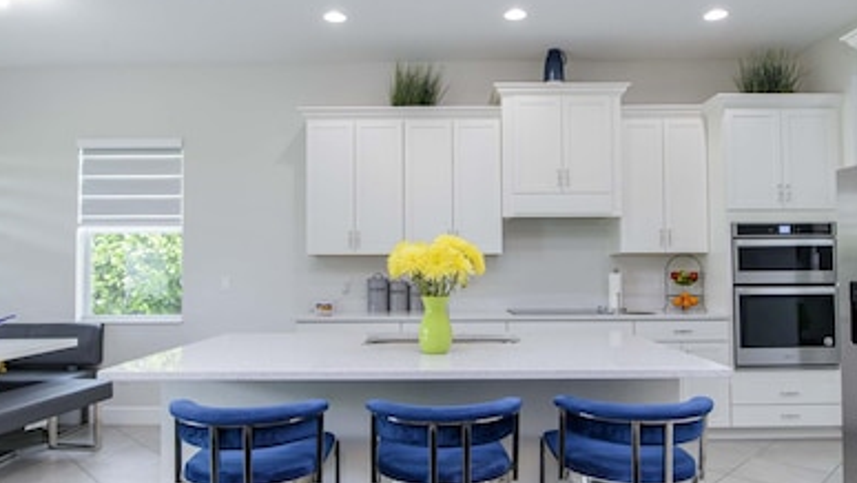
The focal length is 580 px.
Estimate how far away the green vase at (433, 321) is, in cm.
244.3
